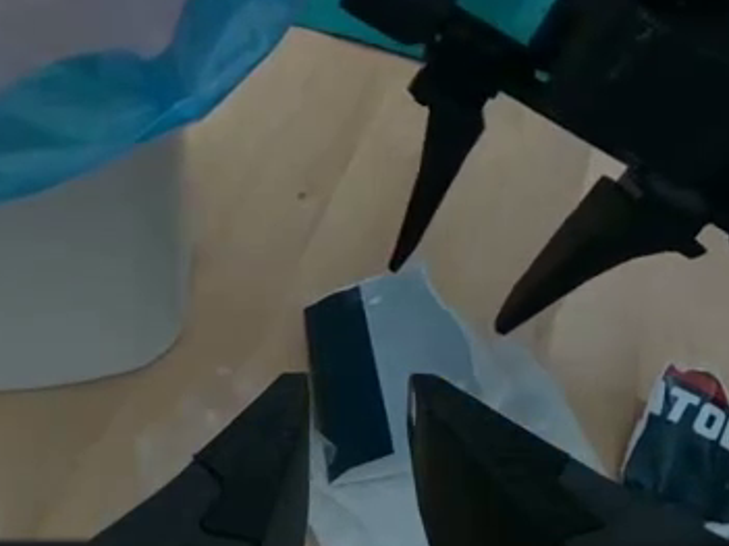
**I want to know how far the spot at pixel x=715, y=42 is from the camera.**
17.9 cm

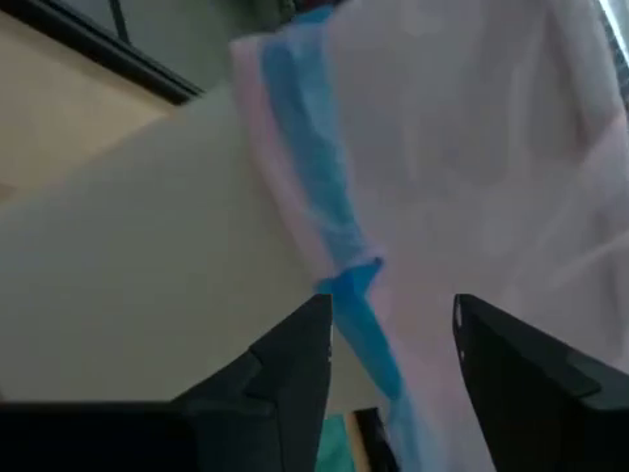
**I want to know how far the spot at pixel x=126, y=164 is from the camera.**
18.1 cm

